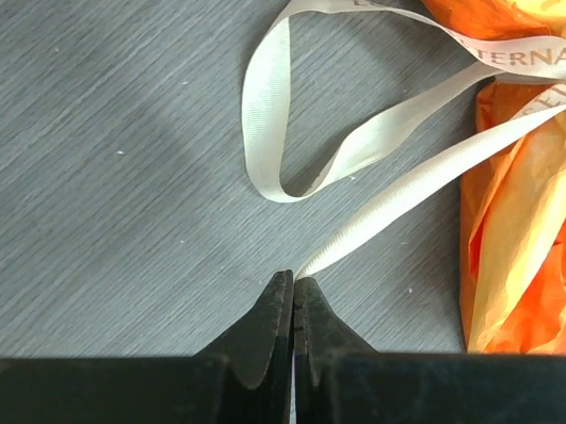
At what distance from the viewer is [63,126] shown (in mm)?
210

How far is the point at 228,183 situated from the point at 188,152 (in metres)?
0.026

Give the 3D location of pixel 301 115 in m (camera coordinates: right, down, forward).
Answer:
(0.010, -0.050, 0.242)

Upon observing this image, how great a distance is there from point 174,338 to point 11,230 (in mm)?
96

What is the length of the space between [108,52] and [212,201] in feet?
0.274

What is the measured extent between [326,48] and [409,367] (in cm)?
22.5

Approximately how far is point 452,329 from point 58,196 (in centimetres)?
25.6

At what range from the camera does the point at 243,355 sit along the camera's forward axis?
80 mm

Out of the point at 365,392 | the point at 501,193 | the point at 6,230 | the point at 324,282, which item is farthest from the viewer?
the point at 324,282

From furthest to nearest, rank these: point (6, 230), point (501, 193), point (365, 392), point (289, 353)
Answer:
1. point (501, 193)
2. point (6, 230)
3. point (289, 353)
4. point (365, 392)

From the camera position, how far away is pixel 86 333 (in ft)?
0.773

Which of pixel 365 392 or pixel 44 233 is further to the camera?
pixel 44 233

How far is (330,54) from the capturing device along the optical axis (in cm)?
23.8

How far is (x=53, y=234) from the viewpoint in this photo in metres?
0.220

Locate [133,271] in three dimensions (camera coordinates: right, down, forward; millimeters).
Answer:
(-76, 30, 236)

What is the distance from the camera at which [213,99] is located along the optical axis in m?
0.227

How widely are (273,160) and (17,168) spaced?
119 mm

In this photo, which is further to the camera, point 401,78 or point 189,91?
point 401,78

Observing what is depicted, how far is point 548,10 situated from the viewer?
20.4 cm

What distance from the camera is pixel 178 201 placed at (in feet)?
0.766

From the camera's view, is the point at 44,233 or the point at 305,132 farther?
the point at 305,132

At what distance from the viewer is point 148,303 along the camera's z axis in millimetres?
242

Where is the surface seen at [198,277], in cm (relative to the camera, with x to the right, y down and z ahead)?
(-4.5, 3.5, 24.7)
